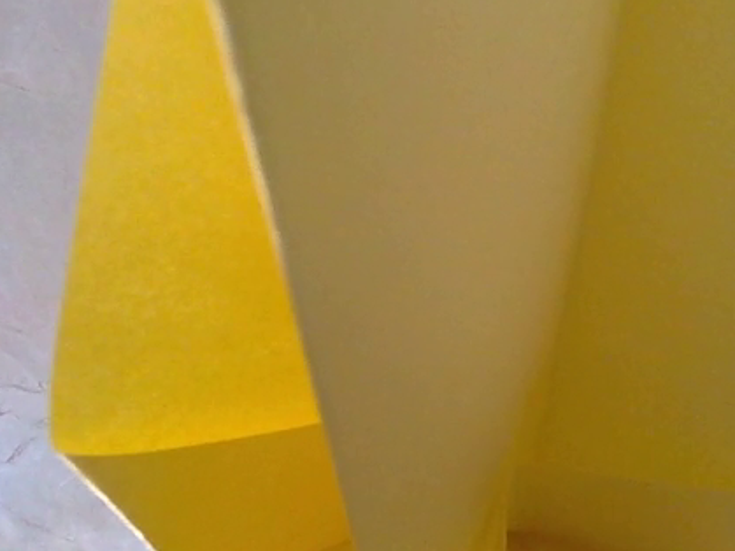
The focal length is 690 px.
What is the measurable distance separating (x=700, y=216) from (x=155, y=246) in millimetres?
78

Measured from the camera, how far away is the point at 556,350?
0.286 feet

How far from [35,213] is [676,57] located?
0.103m

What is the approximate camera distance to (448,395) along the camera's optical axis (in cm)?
7.0

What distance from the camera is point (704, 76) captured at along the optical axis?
0.233 ft

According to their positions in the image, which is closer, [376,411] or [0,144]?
[376,411]

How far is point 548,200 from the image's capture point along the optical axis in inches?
2.98

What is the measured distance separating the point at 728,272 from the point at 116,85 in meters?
0.087

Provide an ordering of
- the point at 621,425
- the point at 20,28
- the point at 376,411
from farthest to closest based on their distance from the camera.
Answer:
the point at 20,28 → the point at 621,425 → the point at 376,411

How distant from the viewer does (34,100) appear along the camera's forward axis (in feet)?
0.375

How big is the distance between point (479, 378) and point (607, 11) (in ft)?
0.135

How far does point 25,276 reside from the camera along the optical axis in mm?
130

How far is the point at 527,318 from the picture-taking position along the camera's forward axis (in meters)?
0.079

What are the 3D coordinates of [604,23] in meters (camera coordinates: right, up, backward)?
(0.025, 0.027, -0.072)

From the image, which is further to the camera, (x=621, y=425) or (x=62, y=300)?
(x=62, y=300)

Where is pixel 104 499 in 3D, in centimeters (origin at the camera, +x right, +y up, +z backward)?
(-5.3, -4.5, -14.2)

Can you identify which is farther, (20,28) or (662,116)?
(20,28)

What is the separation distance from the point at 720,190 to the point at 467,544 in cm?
5.0

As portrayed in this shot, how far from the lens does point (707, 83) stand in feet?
0.234

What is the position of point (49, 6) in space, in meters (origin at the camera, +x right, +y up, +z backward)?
(-0.046, 0.039, -0.107)

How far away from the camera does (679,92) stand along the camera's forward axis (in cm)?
7.3

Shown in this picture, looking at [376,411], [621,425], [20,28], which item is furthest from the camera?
[20,28]

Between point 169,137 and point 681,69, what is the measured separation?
6.9cm
